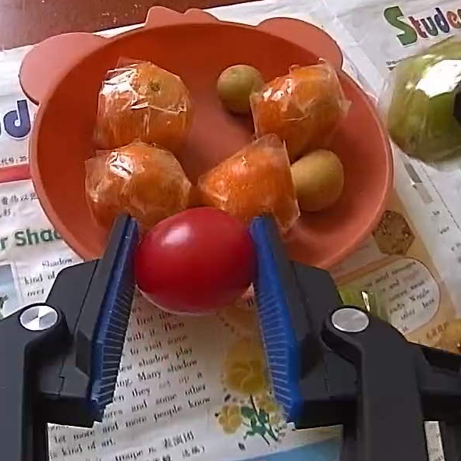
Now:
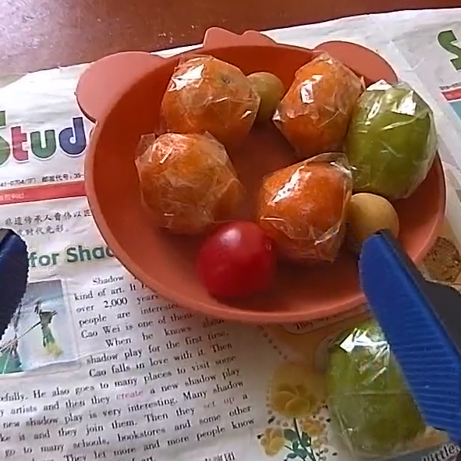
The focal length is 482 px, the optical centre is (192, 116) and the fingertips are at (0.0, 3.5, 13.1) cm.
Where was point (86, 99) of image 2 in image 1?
[29, 81]
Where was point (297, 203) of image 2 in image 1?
[240, 184]
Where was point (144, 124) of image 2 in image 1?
[87, 106]
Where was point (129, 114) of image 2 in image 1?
[72, 95]
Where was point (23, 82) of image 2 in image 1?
out of view
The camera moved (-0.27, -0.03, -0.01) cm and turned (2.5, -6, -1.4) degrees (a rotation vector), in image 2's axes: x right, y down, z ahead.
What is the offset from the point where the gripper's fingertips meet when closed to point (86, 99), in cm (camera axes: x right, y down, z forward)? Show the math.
Same point in image 1: (29, 81)
Lens distortion: small
Corrected for the turn = (29, 81) rotated by (-2.5, 6, 1.4) degrees = (84, 100)
Shift in x = 84 − 86 = -2 px, too small to triangulate
Depth by eye ≈ 20.7 cm
Right of the camera = (x − centre x) × depth / focal length = (86 − 192) × 20.7 / 482 = -4.6 cm
Down from the camera = (y − centre y) × depth / focal length = (99 − 116) × 20.7 / 482 = -0.7 cm
From the fingertips = (right, down, depth) − fingertips = (-4.6, -0.7, 20.7) − (0.0, 3.5, 13.1) = (-4.6, -4.2, 7.6) cm
Would the fingertips close on that exact spot? no
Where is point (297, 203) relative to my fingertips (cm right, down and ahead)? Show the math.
Same point in image 1: (240, 184)
Lens distortion: small
Corrected for the turn = (240, 184) rotated by (-2.5, 6, 1.4) degrees = (290, 209)
Shift in x = 290 − 297 = -7 px, too small to triangulate
Depth by eye ≈ 17.1 cm
Right of the camera ≈ 3.9 cm
Down from the camera ≈ 3.2 cm
From the fingertips = (right, down, depth) − fingertips = (3.9, 3.2, 17.1) − (0.0, 3.5, 13.1) = (3.9, -0.3, 4.0) cm
Would the fingertips close on that exact spot? no
